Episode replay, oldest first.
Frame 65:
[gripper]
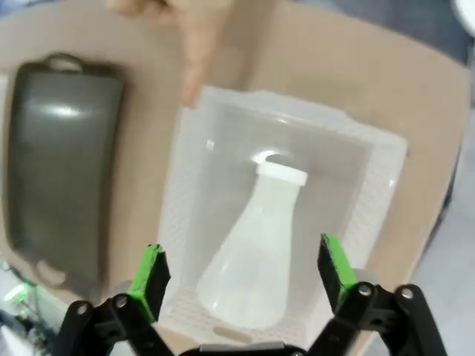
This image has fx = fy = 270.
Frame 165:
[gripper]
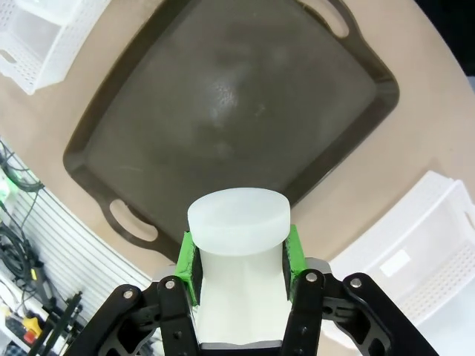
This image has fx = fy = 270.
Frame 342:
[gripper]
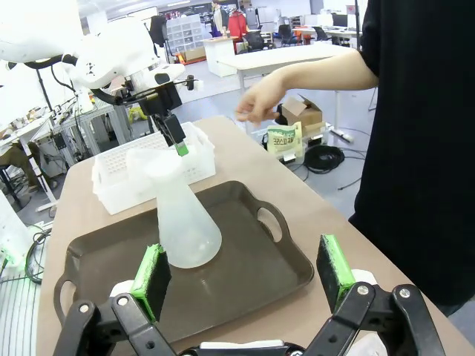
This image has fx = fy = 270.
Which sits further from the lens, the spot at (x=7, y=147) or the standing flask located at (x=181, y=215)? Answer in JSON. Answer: {"value": "spot at (x=7, y=147)"}
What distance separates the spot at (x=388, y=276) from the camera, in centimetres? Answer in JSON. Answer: {"value_cm": 34}
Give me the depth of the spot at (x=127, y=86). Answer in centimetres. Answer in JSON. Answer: {"value_cm": 51}
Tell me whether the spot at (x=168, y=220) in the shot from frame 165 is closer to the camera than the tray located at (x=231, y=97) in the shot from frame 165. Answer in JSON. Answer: {"value": false}
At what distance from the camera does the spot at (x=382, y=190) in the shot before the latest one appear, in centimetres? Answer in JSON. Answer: {"value_cm": 35}
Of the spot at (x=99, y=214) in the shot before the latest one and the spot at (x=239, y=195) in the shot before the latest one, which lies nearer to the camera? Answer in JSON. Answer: {"value": "spot at (x=239, y=195) in the shot before the latest one"}
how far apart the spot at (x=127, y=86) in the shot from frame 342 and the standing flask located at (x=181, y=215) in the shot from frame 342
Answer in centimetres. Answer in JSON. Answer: {"value_cm": 33}
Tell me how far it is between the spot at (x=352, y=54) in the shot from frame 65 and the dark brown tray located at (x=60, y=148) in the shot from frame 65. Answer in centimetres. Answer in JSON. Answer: {"value_cm": 44}
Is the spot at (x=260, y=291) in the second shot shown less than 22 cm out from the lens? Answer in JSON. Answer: {"value": true}
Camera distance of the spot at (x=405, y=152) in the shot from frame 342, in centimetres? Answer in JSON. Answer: {"value_cm": 36}
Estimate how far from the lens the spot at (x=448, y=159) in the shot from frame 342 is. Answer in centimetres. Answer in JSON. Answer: {"value_cm": 29}
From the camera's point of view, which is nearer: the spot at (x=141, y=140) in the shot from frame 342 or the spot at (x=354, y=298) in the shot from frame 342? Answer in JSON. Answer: {"value": "spot at (x=354, y=298) in the shot from frame 342"}
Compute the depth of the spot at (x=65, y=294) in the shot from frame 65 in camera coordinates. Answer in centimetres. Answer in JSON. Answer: {"value_cm": 44}
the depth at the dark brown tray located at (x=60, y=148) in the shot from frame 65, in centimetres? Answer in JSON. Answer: {"value_cm": 37}
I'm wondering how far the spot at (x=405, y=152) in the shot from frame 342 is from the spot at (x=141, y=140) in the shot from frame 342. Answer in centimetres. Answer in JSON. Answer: {"value_cm": 63}
